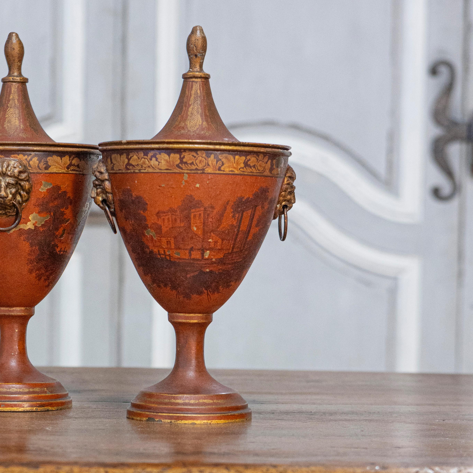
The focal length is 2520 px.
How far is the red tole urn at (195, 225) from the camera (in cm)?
191.2
